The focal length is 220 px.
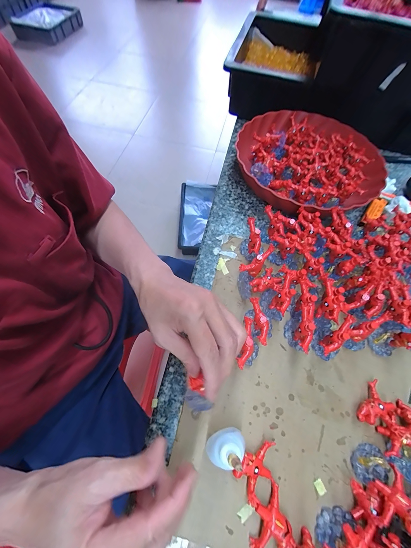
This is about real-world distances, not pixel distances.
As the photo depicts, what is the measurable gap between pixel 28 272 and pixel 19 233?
3.5 centimetres

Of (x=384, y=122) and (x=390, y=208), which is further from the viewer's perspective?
(x=384, y=122)

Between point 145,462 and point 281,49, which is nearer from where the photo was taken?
point 145,462

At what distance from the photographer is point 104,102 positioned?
1.77 meters

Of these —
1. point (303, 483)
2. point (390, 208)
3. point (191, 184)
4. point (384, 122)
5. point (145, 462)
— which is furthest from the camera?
point (191, 184)

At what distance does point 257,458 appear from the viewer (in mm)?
210

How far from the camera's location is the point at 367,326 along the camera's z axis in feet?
0.79

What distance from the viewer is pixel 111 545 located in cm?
13.4

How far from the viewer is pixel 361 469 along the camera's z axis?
215 millimetres

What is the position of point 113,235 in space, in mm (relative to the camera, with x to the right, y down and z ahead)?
(-120, -50, 292)

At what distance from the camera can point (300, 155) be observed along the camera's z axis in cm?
37.5

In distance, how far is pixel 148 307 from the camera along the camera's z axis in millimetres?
210

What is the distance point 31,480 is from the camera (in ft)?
0.57

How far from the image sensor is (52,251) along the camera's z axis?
0.712 ft

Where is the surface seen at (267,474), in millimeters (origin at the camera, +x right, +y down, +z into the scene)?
(58, 188, 210)

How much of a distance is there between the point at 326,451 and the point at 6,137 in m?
0.41

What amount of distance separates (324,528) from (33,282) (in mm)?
338

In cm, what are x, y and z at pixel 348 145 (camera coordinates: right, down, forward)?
(24.6, -22.3, 38.6)

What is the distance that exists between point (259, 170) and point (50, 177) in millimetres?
274

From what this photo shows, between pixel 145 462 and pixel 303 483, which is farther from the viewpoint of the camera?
pixel 303 483

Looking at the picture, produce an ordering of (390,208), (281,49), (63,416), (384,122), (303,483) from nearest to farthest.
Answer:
(303,483), (63,416), (390,208), (384,122), (281,49)

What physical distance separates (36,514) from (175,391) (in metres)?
0.13
